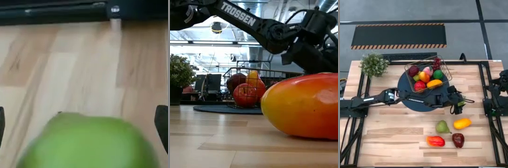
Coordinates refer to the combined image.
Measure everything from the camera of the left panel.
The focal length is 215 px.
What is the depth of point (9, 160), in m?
0.17
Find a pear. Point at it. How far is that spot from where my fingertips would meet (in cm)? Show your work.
Where the fingertips would meet: pixel (80, 116), depth ~ 11.0 cm
Pear: pixel (88, 155), depth ~ 9.6 cm
Ahead = object depth - fingertip depth = 9.6 - 11.0 = -1.4 cm
Right of the fingertips ~ 0.3 cm
Down from the fingertips ~ 1.5 cm
Straight-line distance = sqrt(ahead**2 + right**2 + down**2) = sqrt((-1.4)**2 + 0.3**2 + 1.5**2) = 2.1 cm
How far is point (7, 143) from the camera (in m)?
0.18
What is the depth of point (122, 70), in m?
0.21
